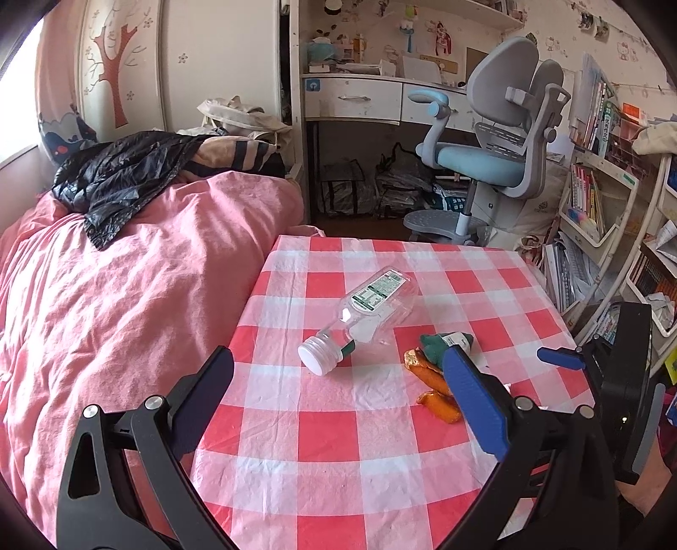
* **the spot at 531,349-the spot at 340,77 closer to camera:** the spot at 531,349
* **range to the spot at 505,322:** 325 mm
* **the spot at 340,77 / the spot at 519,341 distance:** 1096 mm
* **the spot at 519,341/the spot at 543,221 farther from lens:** the spot at 543,221
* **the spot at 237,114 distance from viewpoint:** 742 mm
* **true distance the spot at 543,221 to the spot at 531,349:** 824 mm
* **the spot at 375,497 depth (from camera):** 165 mm
